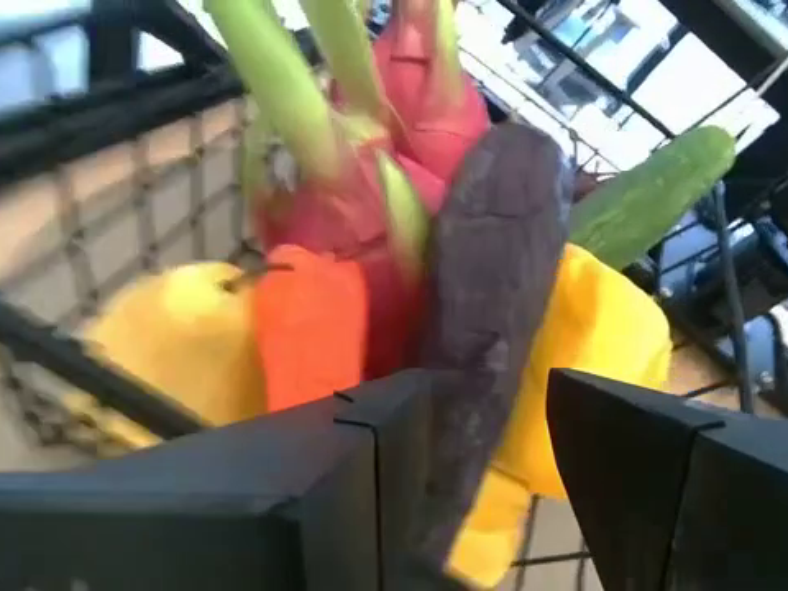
finger alignment to the cucumber at <623, 219> ... Right 7.7 cm / up 0.5 cm
shift to point the gripper at the pepper at <309, 294> ... Left 5.0 cm / up 0.3 cm
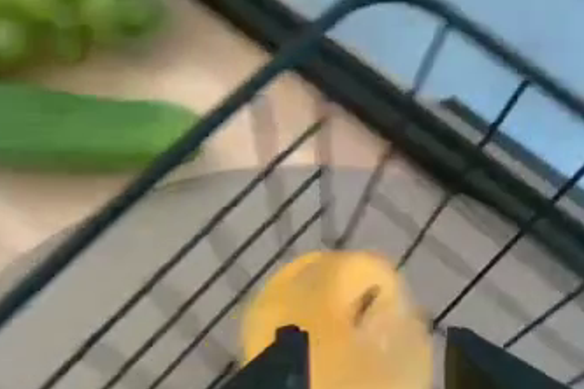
finger alignment to the cucumber ... Left 14.3 cm / up 2.7 cm
